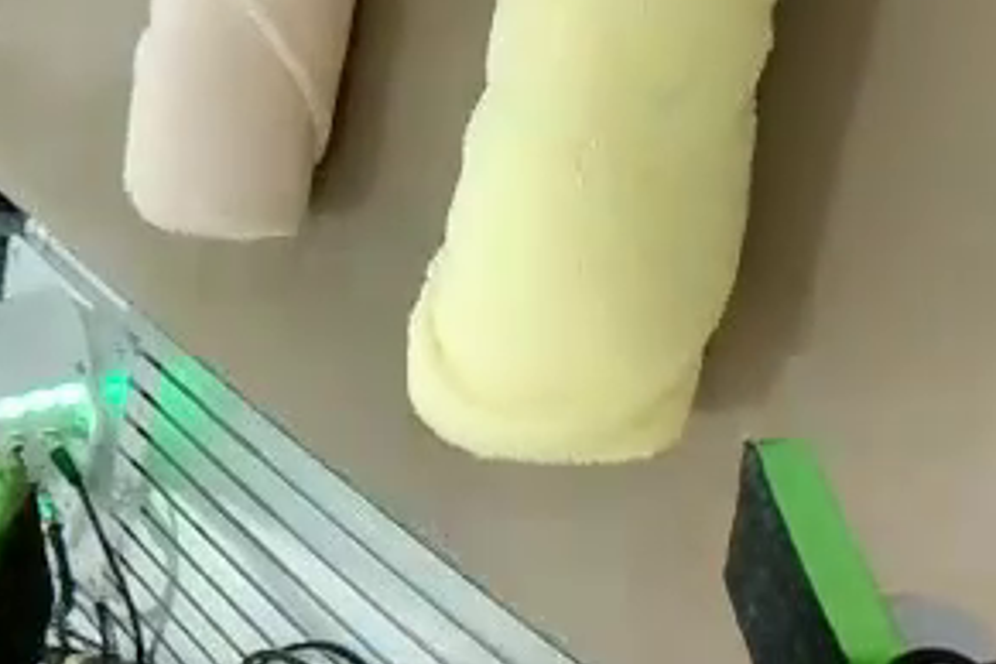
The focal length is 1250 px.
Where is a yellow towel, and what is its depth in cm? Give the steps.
Position in the image: (631, 104)
Edges: (491, 34), (761, 83)
Apparent span = √((761 - 491)² + (83 - 34)²) = 274 px
True span ≈ 7.0 cm
Distance = focal length × true span / apparent span = 1250 × 7.0 / 274 = 31.9 cm
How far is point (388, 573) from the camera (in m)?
0.684
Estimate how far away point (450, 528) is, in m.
0.428
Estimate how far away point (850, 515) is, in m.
0.306
